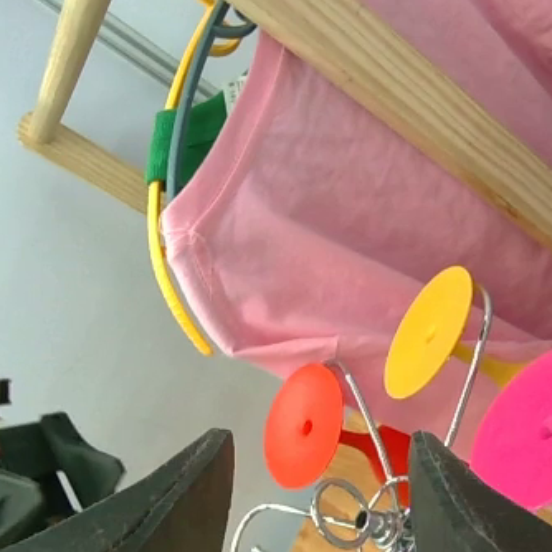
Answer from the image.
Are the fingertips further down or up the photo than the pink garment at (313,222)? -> down
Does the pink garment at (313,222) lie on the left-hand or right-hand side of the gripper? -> left
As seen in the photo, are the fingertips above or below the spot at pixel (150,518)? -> above
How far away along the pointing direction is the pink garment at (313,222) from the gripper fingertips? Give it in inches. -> 10.0
